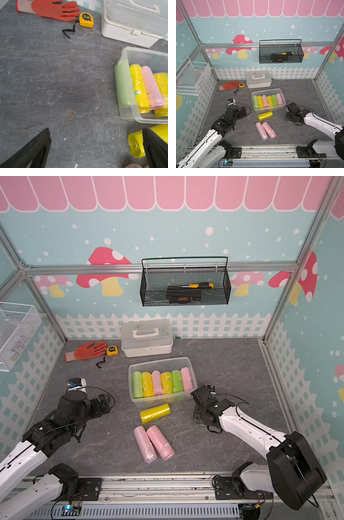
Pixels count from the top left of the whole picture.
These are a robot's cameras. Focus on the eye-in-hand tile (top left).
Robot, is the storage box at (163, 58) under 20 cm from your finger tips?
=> no
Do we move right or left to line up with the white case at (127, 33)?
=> right
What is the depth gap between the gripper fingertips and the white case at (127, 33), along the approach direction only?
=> 357 mm
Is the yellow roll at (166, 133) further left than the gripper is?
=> no
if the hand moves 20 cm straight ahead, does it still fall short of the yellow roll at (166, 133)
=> no
